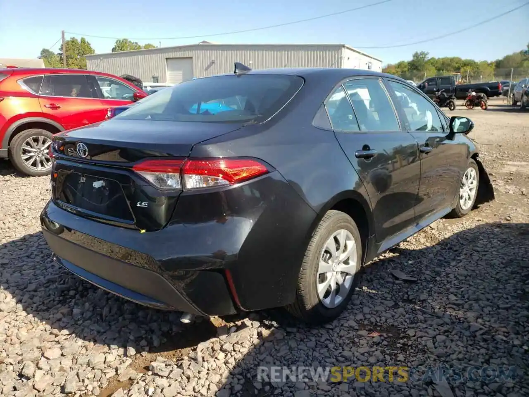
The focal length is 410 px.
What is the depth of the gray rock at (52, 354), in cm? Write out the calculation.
Endpoints: (43, 355), (61, 351)
True span: about 10.9 cm
Apparent span = sqrt((61 - 43)^2 + (355 - 351)^2) = 18 px
Distance = focal length * true span / apparent span = 410 * 10.9 / 18 = 248.3 cm
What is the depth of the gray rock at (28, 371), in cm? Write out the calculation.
Endpoints: (31, 361), (25, 378)
True span: about 10.1 cm
Apparent span = sqrt((31 - 25)^2 + (378 - 361)^2) = 18 px
Distance = focal length * true span / apparent span = 410 * 10.1 / 18 = 230.1 cm
